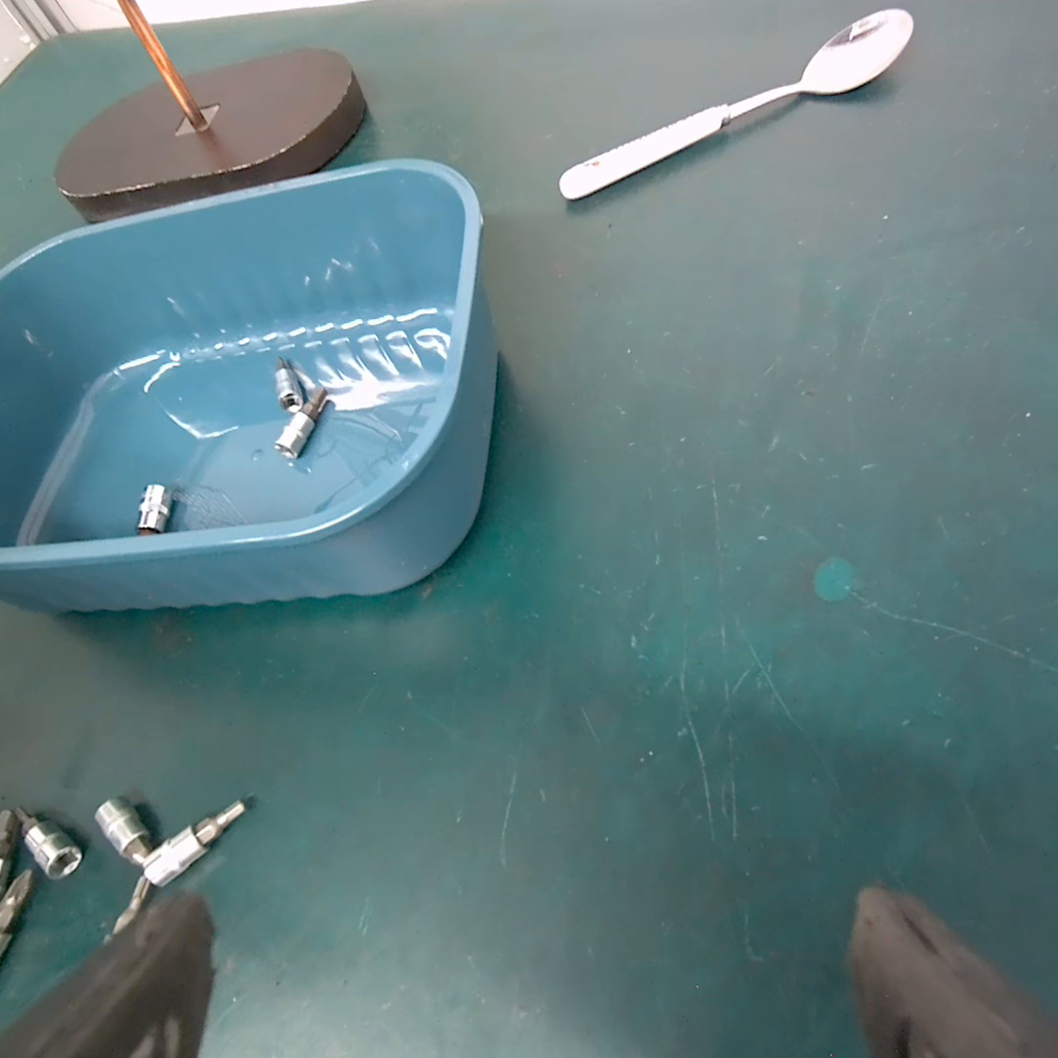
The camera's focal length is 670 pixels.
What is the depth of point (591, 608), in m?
0.240
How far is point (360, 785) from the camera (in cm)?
22.8
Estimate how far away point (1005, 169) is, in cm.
29.6
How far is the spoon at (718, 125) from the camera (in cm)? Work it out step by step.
Actual span: about 18.7 cm
Opposite edges: (575, 199), (912, 26)
Span in the image = sqrt((912 - 575)^2 + (199 - 26)^2) = 379 px
Depth = focal length * actual span / span in the image = 670 * 18.7 / 379 = 33.1 cm
